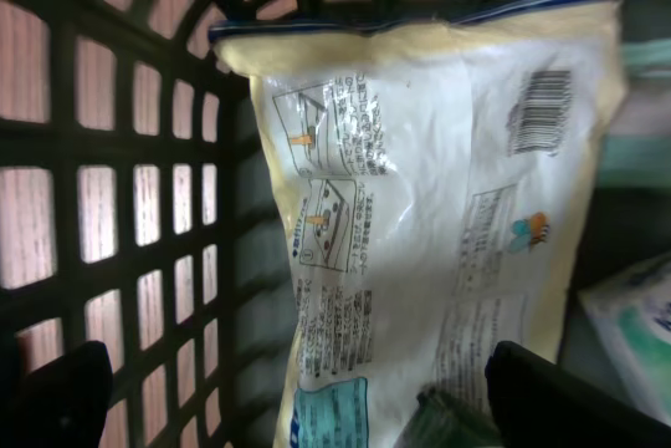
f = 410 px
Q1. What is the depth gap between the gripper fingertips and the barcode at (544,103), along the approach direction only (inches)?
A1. approx. 2.2 in

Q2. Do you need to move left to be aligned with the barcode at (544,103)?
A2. no

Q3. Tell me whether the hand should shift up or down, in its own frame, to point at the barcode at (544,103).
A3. up

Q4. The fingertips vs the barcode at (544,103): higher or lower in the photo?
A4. lower

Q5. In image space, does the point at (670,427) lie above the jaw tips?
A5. no

